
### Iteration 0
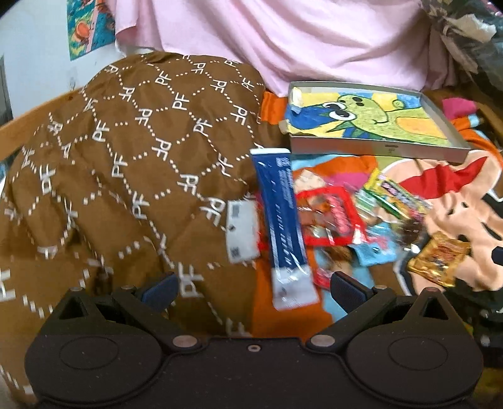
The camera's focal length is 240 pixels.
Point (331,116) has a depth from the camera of 42.8 cm.
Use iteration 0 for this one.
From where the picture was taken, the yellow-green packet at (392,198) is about 30.0 cm away.
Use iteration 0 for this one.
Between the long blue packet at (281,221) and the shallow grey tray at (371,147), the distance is 21.8 cm.

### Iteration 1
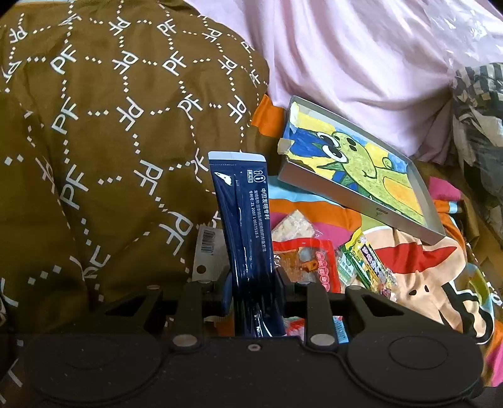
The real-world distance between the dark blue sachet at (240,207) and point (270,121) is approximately 28.4 cm.
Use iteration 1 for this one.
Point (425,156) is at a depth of 53.8 cm.
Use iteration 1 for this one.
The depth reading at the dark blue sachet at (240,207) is 15.8 cm.
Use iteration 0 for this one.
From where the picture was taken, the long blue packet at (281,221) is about 23.4 cm away.
